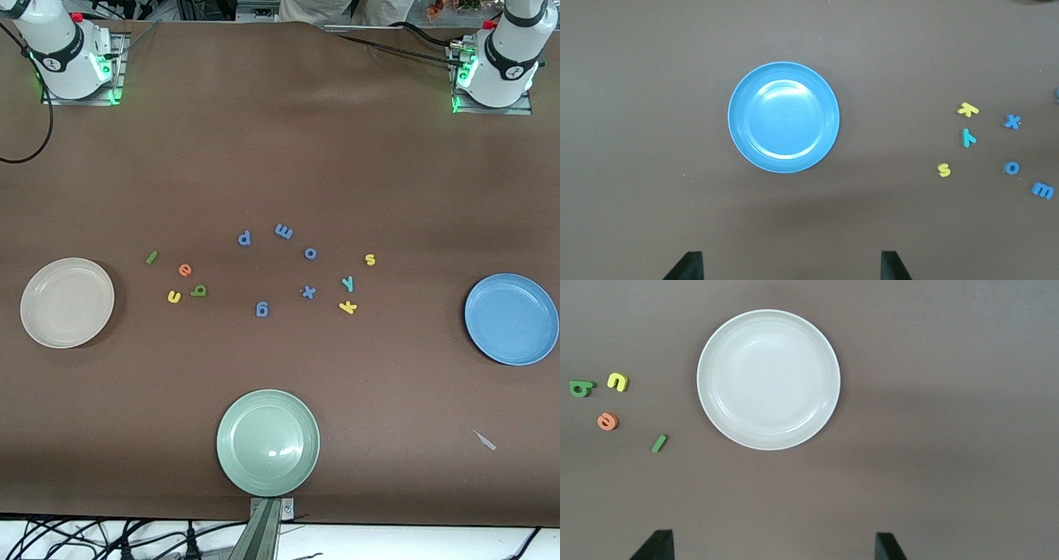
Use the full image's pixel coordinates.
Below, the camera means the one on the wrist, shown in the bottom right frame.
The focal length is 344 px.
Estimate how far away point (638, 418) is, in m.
0.510
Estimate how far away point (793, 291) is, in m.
0.467
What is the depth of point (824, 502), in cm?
55.5
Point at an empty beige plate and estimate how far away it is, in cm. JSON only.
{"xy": [769, 379], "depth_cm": 49.5}
